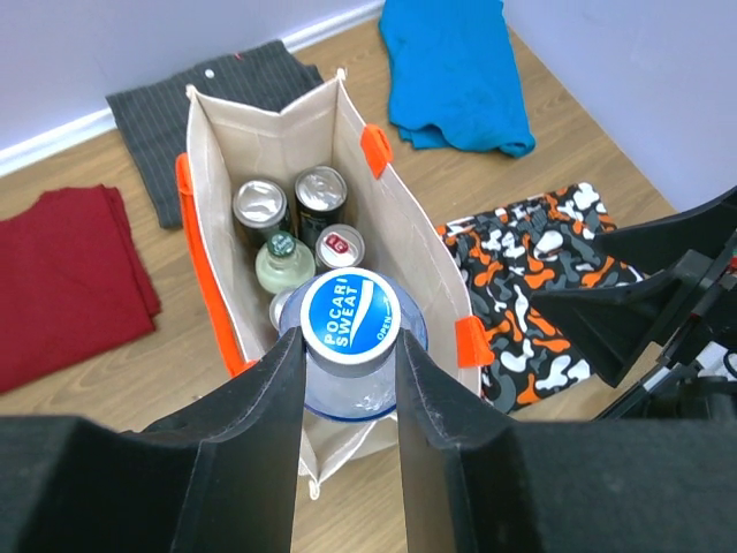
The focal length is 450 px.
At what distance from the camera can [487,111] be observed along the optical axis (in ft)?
2.259

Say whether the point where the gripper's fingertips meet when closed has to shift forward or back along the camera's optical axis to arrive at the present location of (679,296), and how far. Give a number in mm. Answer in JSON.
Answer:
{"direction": "forward", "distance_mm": 74}

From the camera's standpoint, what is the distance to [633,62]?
27.05 inches

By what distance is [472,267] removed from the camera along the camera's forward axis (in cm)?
59.1

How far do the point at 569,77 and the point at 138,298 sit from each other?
0.760 metres

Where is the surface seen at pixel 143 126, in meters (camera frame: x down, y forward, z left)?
(-0.218, 0.626, 0.319)

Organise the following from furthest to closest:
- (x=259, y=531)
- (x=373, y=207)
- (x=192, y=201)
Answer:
(x=373, y=207) > (x=192, y=201) > (x=259, y=531)

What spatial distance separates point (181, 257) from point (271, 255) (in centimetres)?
21.6

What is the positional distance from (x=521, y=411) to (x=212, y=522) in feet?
1.887

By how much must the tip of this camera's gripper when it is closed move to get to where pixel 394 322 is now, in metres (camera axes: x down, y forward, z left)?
(-0.007, -0.015, -0.013)

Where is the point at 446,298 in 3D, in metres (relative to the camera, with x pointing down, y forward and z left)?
(0.015, 0.397, -0.066)

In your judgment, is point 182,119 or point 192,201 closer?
point 192,201

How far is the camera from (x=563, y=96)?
29.82 inches

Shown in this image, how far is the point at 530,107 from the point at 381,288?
2.352 ft

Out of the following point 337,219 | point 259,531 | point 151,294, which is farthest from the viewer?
point 151,294

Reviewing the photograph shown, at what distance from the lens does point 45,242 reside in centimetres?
56.0

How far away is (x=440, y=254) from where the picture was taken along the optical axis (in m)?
0.374

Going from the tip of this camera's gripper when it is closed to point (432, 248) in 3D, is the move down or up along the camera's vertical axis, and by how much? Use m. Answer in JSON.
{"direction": "up", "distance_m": 0.047}

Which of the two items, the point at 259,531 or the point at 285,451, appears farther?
the point at 285,451

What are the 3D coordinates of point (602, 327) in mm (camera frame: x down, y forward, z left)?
(29, 283, -146)

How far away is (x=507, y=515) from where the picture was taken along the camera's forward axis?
0.114 ft

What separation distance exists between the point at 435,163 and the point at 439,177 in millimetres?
26

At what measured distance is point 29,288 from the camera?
0.539 meters

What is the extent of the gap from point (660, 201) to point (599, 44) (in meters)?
0.271

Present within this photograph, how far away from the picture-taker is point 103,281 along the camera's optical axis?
0.552 metres

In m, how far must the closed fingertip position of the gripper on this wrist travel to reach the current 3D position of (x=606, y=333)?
0.204

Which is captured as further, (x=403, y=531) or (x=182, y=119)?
(x=182, y=119)
